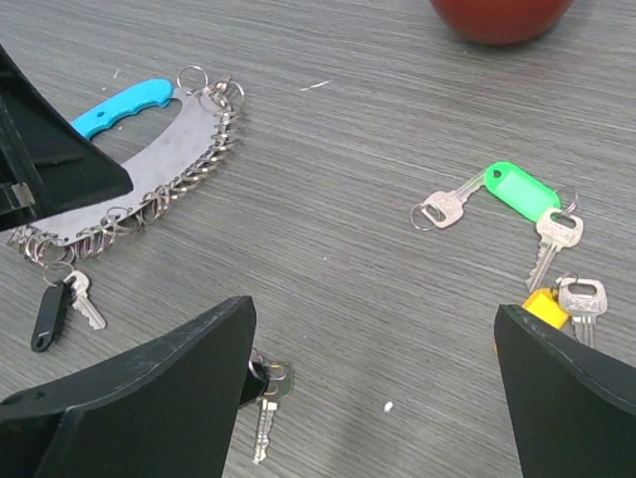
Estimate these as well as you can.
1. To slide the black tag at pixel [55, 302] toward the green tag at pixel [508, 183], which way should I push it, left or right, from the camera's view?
right
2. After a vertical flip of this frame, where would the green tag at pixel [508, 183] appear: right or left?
right
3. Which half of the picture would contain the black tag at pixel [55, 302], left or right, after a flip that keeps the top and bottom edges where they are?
right
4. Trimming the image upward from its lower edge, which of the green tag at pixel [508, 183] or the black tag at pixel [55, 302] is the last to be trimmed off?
the green tag
